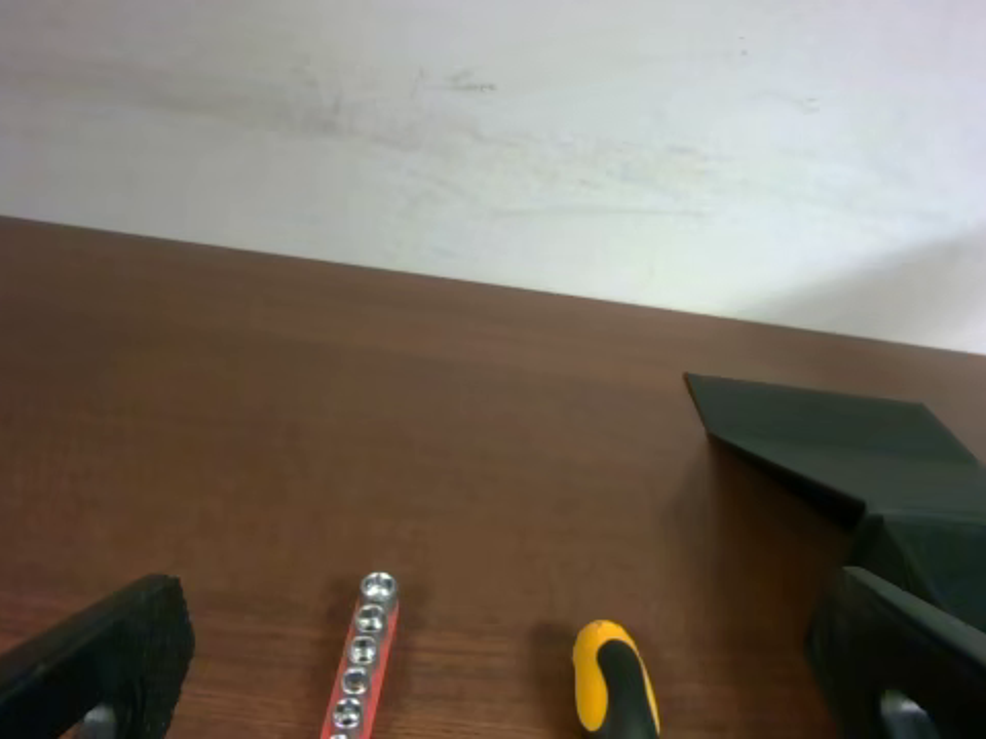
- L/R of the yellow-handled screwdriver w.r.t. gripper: right
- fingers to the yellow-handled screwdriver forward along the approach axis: 9.6 cm
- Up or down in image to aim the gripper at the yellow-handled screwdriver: down
